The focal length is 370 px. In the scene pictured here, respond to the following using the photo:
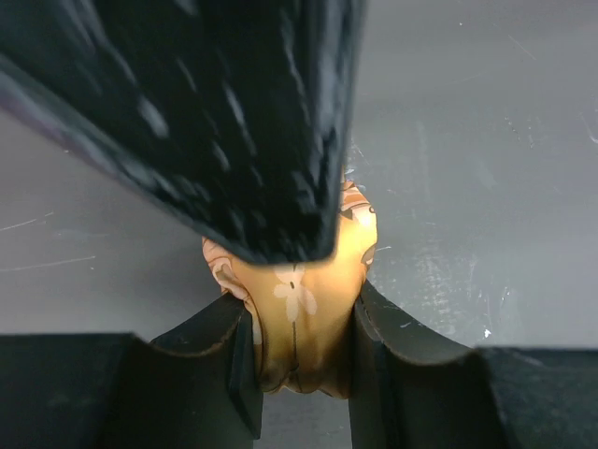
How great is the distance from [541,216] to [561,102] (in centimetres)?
4.9

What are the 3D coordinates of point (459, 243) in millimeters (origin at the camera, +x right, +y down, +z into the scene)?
(64, 8, 149)

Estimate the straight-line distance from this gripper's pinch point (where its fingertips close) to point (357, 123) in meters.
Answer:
0.07

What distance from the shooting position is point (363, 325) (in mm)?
89

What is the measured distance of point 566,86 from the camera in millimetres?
151

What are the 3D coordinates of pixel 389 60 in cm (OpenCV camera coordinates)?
(3.6, -7.0, 15.4)

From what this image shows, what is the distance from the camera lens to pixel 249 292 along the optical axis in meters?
0.10

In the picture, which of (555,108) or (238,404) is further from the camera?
(555,108)

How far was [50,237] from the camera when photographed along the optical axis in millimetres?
155

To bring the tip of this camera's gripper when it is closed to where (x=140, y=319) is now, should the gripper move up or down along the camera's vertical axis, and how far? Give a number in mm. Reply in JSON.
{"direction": "down", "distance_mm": 20}

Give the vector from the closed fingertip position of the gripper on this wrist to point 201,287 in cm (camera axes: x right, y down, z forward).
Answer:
(-4.4, 0.7, 0.3)

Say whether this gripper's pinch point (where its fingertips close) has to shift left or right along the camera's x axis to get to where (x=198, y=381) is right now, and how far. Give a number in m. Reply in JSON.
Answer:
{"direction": "left", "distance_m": 0.017}

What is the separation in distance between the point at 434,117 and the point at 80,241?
159 millimetres

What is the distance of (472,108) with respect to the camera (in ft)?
0.50

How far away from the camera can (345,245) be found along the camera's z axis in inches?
3.95

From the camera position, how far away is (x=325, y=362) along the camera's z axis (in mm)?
99

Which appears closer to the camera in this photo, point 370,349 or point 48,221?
point 370,349

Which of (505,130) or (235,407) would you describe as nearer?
(235,407)

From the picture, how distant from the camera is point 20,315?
15.4cm

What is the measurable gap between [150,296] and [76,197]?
0.05m

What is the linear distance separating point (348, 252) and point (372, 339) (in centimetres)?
2.6

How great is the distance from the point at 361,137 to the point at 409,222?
0.04 m

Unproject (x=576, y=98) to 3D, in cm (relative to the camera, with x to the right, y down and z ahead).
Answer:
(11.3, -5.3, 15.0)

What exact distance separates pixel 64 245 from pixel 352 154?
12.9 centimetres

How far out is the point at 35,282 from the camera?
155mm
